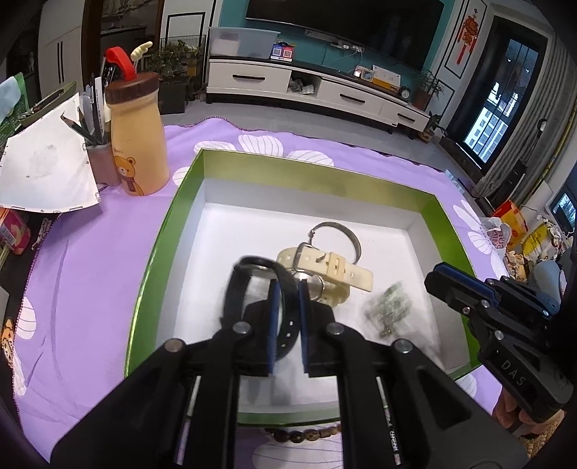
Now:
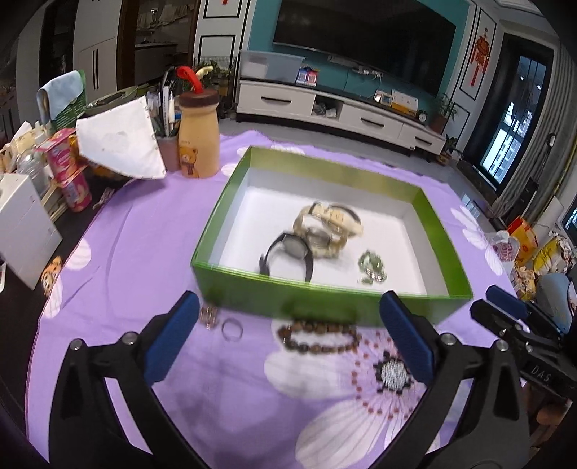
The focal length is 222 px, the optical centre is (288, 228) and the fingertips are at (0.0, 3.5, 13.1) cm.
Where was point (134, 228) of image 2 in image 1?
[72, 277]
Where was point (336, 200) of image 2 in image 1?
[323, 215]
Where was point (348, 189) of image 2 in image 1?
[339, 200]
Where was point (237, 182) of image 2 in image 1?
[187, 201]
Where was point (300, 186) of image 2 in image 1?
[275, 199]
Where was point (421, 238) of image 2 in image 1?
[430, 252]
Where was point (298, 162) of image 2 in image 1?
[271, 166]
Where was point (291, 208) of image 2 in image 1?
[265, 231]
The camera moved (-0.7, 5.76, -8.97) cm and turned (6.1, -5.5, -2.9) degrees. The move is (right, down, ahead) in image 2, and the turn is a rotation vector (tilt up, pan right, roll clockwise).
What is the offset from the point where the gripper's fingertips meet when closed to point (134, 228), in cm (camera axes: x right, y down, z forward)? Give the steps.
Match in image 1: (72, 277)
Lens distortion: too large to triangulate
Estimated depth ≈ 24.2 cm
Right of the camera ≈ -20.3 cm
Down from the camera ≈ -0.1 cm
Offset = (right, down, depth) − fingertips = (-20.3, -0.1, 24.2) − (0.0, 3.5, 13.1) = (-20.3, -3.6, 11.1) cm
Between the fingers? no
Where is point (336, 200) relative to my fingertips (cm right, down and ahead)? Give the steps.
Match in image 1: (323, 215)
Lens distortion: small
With the camera's turn undone = (323, 215) rotated by (-6.1, 5.5, 2.9) degrees = (345, 241)
Shift in y = 241 − 200 = 41 px
Pixels from centre = 241 − 228 = 13 px
Depth = (focal length × move down − pixels from centre × move ahead) ÷ shift = (222 × 5.76 − 13 × (-8.97)) ÷ 41 = (1278.72 − (-116.61)) ÷ 41 = 1395.33 ÷ 41 = 34.0 cm
Right of the camera ≈ 7.6 cm
Down from the camera ≈ -4.5 cm
Offset = (right, down, depth) − fingertips = (7.6, -4.5, 34.0) − (0.0, 3.5, 13.1) = (7.6, -8.0, 20.9) cm
Between the fingers? no
